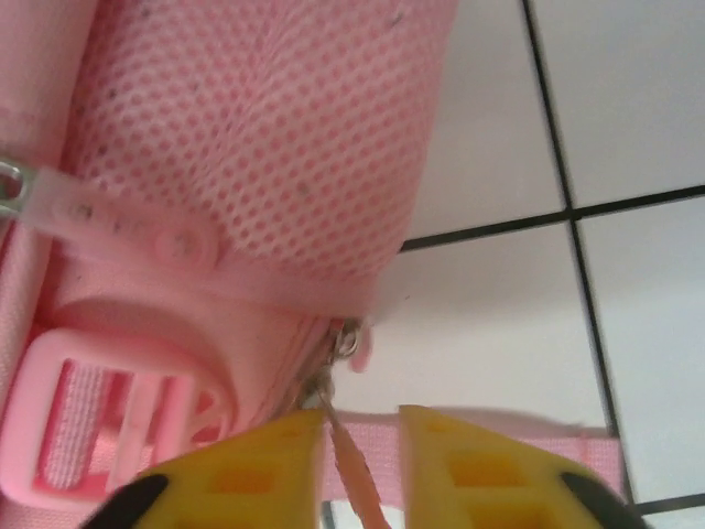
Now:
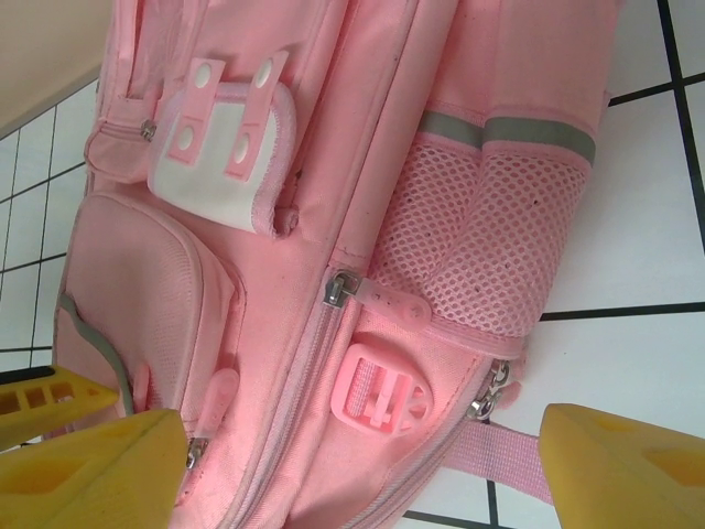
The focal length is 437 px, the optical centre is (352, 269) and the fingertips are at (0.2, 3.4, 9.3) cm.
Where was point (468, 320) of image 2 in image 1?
[289, 250]
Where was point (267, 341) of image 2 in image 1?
out of view
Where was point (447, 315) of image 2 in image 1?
[247, 247]
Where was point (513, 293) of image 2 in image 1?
[369, 192]
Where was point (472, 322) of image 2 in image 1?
[296, 254]
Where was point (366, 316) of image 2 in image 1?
[70, 270]
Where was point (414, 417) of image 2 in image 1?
[202, 443]
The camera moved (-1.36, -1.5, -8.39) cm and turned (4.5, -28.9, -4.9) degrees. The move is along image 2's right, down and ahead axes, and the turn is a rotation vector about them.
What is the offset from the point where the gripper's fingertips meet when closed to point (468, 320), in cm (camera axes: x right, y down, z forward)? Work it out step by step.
In image 1: (289, 250)
Lens distortion: small
Corrected for the turn = (289, 250) rotated by (-4.5, 28.9, 4.9) degrees = (517, 289)
Shift in x = 517 - 468 = 49 px
Pixels from centre = 517 - 352 = 165 px
Depth = (focal length · move right - pixels from centre · move ahead) / shift = (437 · (-1.36) - 165 · (-8.39)) / 49 = (-594.32 - (-1384.35)) / 49 = 790.03 / 49 = 16.1 cm
Right of the camera = (x - centre x) · depth / focal length = (468 - 352) · 16.1 / 437 = 4.3 cm
Down from the camera = (y - centre y) · depth / focal length = (320 - 269) · 16.1 / 437 = 1.9 cm
From the fingertips = (right, down, depth) - fingertips = (4.3, 1.9, 16.1) - (0.2, 3.4, 9.3) = (4.1, -1.5, 6.8) cm
Between the fingers? no
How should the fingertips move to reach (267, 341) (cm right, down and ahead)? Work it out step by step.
In image 1: out of view, so can't triangulate
Estimated depth ≈ 17.9 cm
Right of the camera = (x - centre x) · depth / focal length = (267 - 352) · 17.9 / 437 = -3.5 cm
Down from the camera = (y - centre y) · depth / focal length = (341 - 269) · 17.9 / 437 = 2.9 cm
From the fingertips = (right, down, depth) - fingertips = (-3.5, 2.9, 17.9) - (0.2, 3.4, 9.3) = (-3.7, -0.5, 8.6) cm
Between the fingers? no
